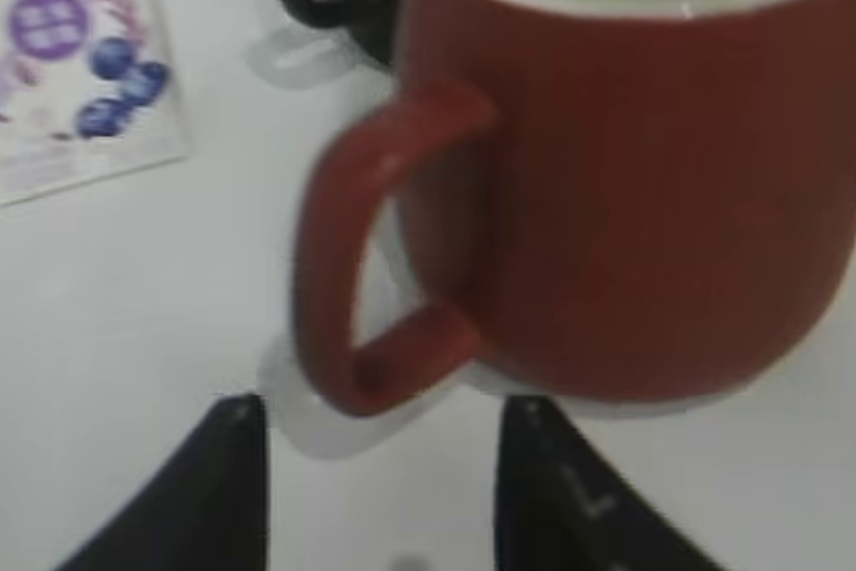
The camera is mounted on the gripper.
In this camera frame, the fingers aim at the handle at 435,116 once they move up.
